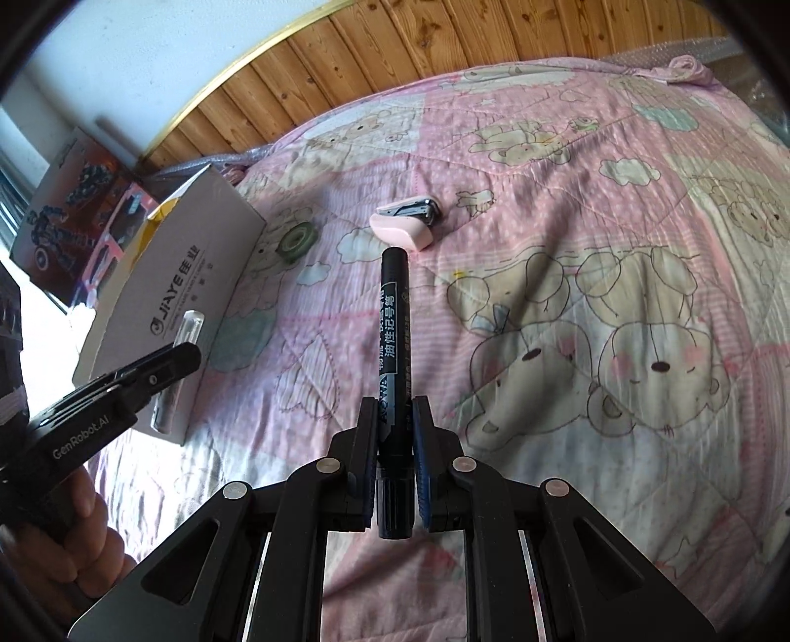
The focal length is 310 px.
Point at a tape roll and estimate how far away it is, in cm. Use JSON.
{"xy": [296, 240], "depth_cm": 31.5}
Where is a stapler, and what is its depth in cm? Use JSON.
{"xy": [405, 230], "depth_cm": 22.2}
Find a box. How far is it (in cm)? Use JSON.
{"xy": [183, 297], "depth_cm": 26.4}
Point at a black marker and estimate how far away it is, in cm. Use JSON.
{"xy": [394, 321], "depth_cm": 13.2}
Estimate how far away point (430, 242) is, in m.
0.229
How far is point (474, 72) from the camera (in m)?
0.358
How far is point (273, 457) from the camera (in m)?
0.200
